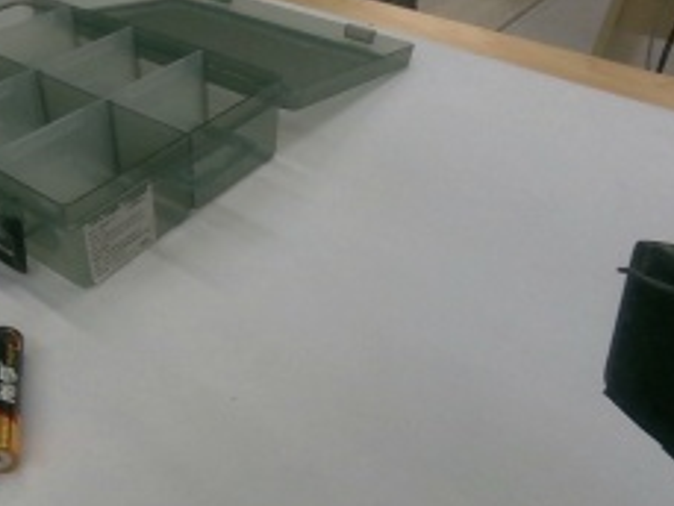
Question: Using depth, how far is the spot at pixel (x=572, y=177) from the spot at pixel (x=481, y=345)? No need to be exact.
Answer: 0.13 m

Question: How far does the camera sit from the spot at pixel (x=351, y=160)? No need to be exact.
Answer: 0.32 m

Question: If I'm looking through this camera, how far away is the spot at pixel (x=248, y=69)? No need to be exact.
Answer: 0.30 m

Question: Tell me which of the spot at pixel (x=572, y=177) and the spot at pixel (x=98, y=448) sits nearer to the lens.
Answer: the spot at pixel (x=98, y=448)

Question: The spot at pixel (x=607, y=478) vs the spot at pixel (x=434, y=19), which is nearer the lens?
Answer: the spot at pixel (x=607, y=478)

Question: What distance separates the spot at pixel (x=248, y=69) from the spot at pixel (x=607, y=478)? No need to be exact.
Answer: 0.22 m

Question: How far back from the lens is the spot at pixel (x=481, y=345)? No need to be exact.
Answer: 0.23 m

